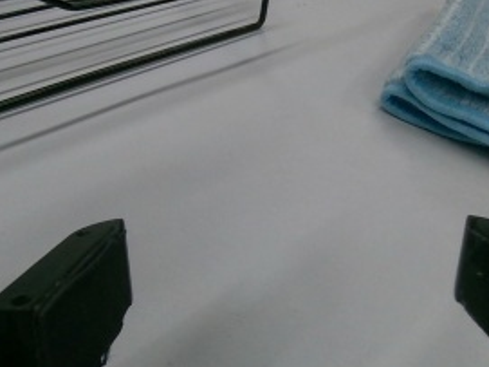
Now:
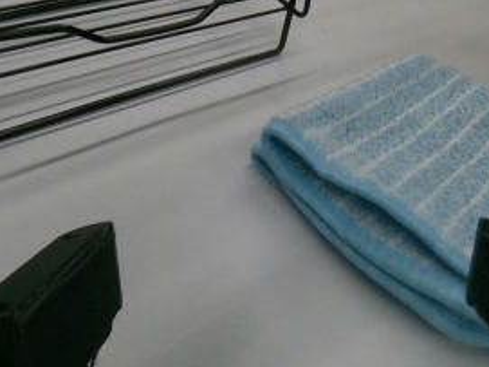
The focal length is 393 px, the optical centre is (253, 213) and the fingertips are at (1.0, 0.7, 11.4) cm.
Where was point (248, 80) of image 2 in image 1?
[229, 54]
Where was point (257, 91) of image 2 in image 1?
[239, 64]
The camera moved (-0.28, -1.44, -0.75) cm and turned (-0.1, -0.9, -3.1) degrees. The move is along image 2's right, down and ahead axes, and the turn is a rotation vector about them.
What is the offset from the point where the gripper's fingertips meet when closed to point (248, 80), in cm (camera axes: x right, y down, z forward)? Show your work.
In image 1: (229, 54)
Lens distortion: small
Without the rotation = (229, 54) rotated by (0.1, 0.9, 3.1) degrees = (244, 52)
Shift in y = 52 - 80 = -28 px
Pixels from centre = 52 - 213 = -161 px
Depth = (focal length · move down - pixels from centre · move ahead) / shift = (393 · (-1.44) - (-161) · (-0.75)) / (-28) = (-565.92 - 120.75) / (-28) = -686.67 / (-28) = 24.5 cm
Right of the camera = (x - centre x) · depth / focal length = (248 - 253) · 24.5 / 393 = -0.3 cm
Down from the camera = (y - centre y) · depth / focal length = (80 - 213) · 24.5 / 393 = -8.3 cm
From the fingertips = (right, down, depth) - fingertips = (-0.3, -8.3, 24.5) - (1.0, 0.7, 11.4) = (-1.3, -9.0, 13.1) cm
Between the fingers? no
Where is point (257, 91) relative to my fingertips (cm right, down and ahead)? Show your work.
In image 1: (239, 64)
Lens distortion: small
Without the rotation = (239, 64) rotated by (0.1, 0.9, 3.1) degrees = (253, 63)
Shift in y = 63 - 91 = -28 px
Pixels from centre = 63 - 213 = -150 px
Depth = (focal length · move down - pixels from centre · move ahead) / shift = (393 · (-1.44) - (-150) · (-0.75)) / (-28) = (-565.92 - 112.5) / (-28) = -678.42 / (-28) = 24.2 cm
Right of the camera = (x - centre x) · depth / focal length = (257 - 253) · 24.2 / 393 = 0.2 cm
Down from the camera = (y - centre y) · depth / focal length = (91 - 213) · 24.2 / 393 = -7.5 cm
From the fingertips = (right, down, depth) - fingertips = (0.2, -7.5, 24.2) - (1.0, 0.7, 11.4) = (-0.8, -8.2, 12.8) cm
Between the fingers? no
